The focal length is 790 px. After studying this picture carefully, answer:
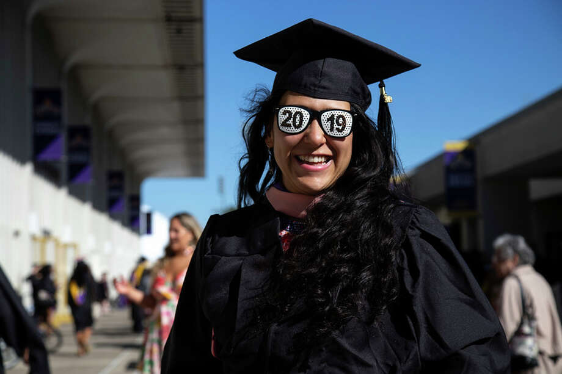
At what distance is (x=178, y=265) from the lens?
6547 millimetres

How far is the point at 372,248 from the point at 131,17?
19292 millimetres

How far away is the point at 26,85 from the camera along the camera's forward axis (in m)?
18.6

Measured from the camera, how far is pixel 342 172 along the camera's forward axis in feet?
7.29

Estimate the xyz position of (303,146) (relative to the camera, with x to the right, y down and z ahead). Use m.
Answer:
(0.06, -0.11, 2.21)

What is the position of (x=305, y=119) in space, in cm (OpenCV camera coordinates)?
(7, -19, 218)

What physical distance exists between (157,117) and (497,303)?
27.7m

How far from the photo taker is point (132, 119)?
34.1 m

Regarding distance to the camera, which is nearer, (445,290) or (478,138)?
(445,290)

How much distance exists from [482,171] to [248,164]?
18.1 m

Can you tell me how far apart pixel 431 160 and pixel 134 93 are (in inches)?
441

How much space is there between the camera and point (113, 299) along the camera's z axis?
4003 centimetres

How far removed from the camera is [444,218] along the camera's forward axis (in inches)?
1490

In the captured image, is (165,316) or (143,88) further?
(143,88)

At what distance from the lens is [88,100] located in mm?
28578

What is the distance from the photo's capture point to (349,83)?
225cm

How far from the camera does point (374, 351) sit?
1.92m

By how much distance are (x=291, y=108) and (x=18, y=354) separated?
262 centimetres

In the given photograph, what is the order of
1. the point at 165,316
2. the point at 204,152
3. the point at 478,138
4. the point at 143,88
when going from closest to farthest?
the point at 165,316 < the point at 478,138 < the point at 143,88 < the point at 204,152

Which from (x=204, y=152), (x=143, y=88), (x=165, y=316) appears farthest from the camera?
(x=204, y=152)

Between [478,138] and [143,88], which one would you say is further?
[143,88]

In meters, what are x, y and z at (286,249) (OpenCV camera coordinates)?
(0.01, 0.17, 2.16)

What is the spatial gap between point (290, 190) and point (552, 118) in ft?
44.1
